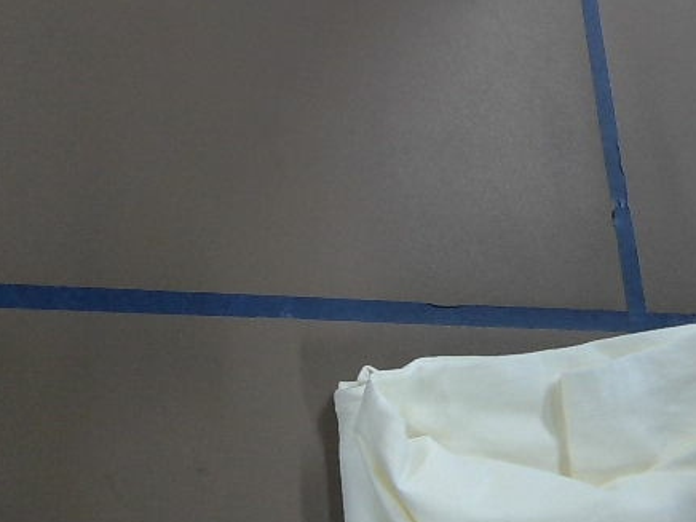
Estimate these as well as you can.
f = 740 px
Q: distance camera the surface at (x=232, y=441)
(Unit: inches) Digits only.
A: 11.9
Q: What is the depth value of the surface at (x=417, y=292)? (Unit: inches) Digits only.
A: 13.1
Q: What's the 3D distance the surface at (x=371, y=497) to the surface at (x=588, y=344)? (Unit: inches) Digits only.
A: 4.6
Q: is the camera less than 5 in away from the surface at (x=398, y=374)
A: No
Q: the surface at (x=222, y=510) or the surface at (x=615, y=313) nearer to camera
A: surface at (x=222, y=510)
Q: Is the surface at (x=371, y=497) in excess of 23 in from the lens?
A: No
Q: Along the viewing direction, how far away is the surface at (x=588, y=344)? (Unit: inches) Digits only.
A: 13.0
